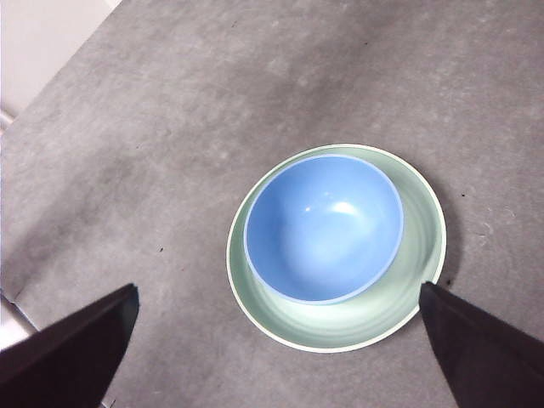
Tell me the gap between the fingertips and the blue bowl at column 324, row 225. 26.1 cm
Tell me the gap between the fingertips and the green plate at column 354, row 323. 22.6 cm
